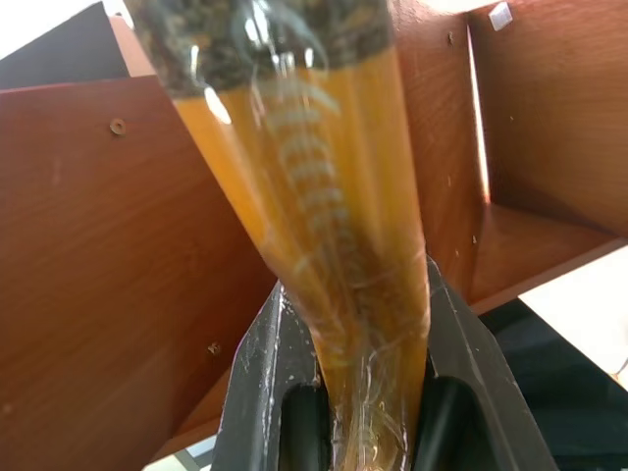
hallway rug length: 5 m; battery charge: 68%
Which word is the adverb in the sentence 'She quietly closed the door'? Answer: Quietly
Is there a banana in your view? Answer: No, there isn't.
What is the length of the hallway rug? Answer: 5 m
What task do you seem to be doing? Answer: Handling a shiny packaged item near wooden shelving
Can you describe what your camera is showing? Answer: A shiny, plastic-looking orange item with a dark speckled end is between dark gripper fingers, in front of reddish-brown wooden panels that look like shelving.
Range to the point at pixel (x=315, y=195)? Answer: Approx. 58 mm
